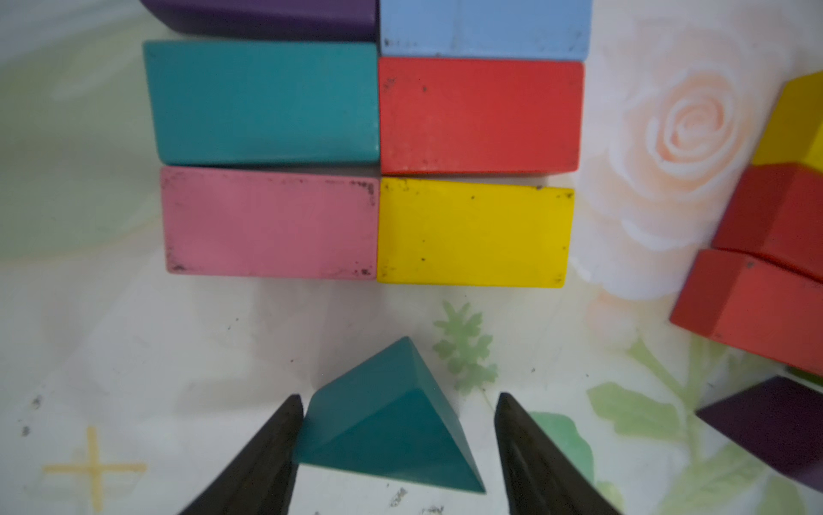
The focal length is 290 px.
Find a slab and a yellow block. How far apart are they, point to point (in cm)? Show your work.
Slab: pixel (255, 224), depth ≈ 8.2 cm
Yellow block: pixel (461, 233), depth ≈ 8.8 cm
Difference across the image ≈ 6.0 cm
Depth difference = 8.8 − 8.2 = 0.6 cm
Total distance = √(difference across the image² + depth difference²) = √(6.0² + 0.6²) = 6.0 cm
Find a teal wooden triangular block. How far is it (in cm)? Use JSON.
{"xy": [381, 424], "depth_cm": 7.5}
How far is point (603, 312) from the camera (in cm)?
11.2
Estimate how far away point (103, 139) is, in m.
0.089
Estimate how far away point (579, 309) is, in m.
0.111
